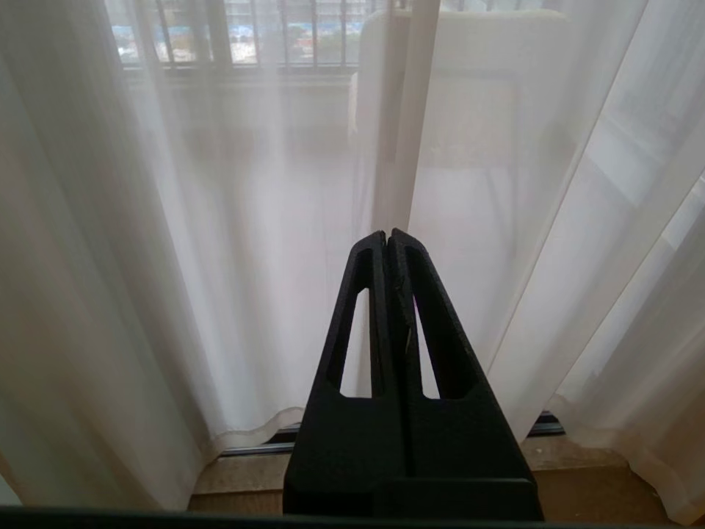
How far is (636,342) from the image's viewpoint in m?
0.796

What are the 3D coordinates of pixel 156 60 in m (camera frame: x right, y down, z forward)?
(-0.177, -0.183, 0.425)

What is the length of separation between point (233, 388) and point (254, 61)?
0.536 metres

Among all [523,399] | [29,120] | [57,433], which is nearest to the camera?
[29,120]

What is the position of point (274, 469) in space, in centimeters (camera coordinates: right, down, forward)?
(-14.9, 39.1, 90.1)

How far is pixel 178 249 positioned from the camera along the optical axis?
59.0 centimetres

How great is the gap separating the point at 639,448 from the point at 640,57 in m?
0.801

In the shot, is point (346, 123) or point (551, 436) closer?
point (346, 123)

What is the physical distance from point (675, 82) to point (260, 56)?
16.86 inches

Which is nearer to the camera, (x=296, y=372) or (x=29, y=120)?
(x=29, y=120)

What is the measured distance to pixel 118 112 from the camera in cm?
45.0

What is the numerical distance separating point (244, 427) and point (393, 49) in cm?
71.0

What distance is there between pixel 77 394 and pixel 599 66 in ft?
2.254

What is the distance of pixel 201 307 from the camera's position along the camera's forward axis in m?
0.647

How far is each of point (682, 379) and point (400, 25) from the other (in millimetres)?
757

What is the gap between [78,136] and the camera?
0.451m

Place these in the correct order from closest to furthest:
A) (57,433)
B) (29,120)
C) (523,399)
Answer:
1. (29,120)
2. (57,433)
3. (523,399)

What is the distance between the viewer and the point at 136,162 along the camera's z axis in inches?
19.11

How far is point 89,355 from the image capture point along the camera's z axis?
0.566 metres

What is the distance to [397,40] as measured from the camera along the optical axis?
0.410 m

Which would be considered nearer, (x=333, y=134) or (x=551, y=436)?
(x=333, y=134)

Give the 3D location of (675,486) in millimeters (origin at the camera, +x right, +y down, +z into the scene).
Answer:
(628, 430, 921)

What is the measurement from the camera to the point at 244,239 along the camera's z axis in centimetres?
57.0
